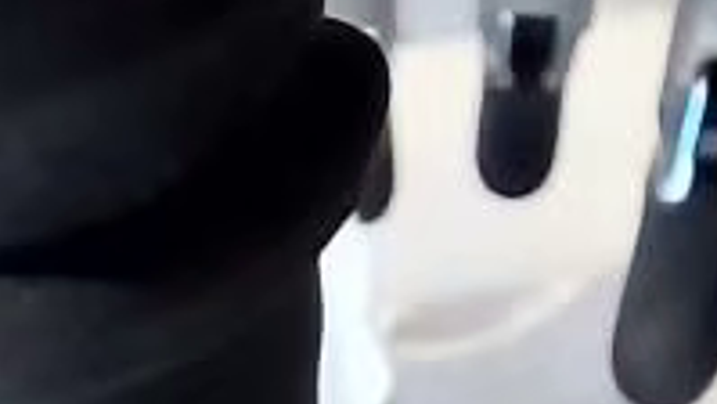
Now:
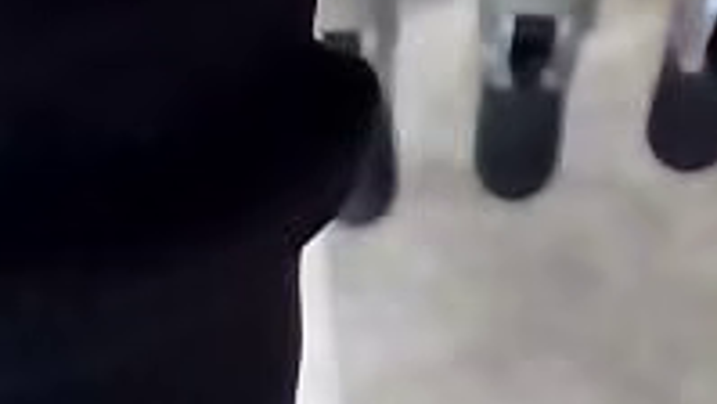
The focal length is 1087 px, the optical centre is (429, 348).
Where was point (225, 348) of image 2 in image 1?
on the gripper
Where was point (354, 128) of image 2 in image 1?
on the gripper
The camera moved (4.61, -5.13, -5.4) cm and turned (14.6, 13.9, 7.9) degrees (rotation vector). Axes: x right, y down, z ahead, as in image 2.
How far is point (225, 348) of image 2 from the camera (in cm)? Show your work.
Match in image 1: it moves with the camera, so can't triangulate
Depth by eye ≈ 6.3 cm
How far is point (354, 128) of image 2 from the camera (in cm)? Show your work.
Match in image 1: it moves with the camera, so can't triangulate
Depth by eye ≈ 6.8 cm
